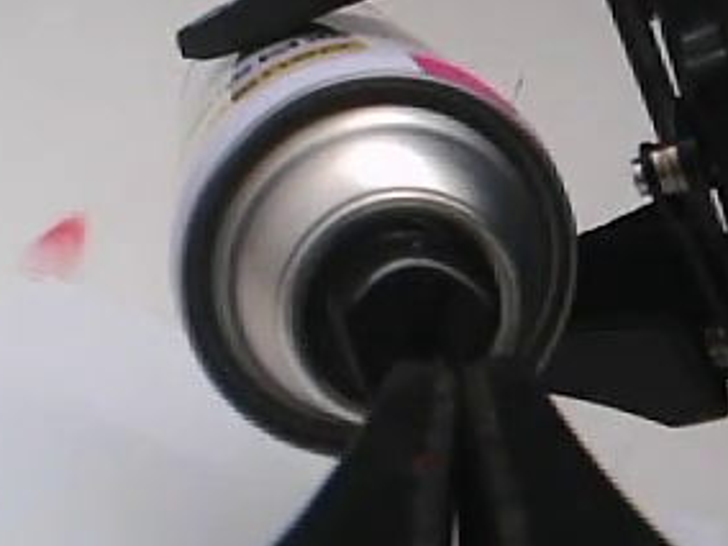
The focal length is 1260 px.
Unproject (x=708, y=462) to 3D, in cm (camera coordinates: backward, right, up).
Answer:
(-40.1, 10.9, -6.0)

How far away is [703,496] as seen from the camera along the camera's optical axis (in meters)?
0.390

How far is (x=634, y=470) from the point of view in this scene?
1.286 ft

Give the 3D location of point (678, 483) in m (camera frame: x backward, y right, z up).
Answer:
(-0.393, 0.097, -0.065)

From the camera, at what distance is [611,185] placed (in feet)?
1.617

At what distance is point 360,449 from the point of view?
0.098 metres

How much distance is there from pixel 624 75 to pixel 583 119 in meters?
0.047

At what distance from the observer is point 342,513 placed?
0.089 meters

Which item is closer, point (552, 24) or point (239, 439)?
point (239, 439)

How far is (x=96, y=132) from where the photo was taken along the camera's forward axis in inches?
17.58

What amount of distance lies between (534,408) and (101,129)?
36.5 centimetres

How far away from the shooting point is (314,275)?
0.163 m

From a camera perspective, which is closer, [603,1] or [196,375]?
[196,375]

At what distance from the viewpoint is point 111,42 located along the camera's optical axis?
19.09 inches

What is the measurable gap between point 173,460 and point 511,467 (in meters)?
0.268

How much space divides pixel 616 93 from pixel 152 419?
0.895ft

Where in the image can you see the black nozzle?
(403, 306)

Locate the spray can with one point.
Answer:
(306, 134)

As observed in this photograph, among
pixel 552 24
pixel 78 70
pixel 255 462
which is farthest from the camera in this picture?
pixel 552 24
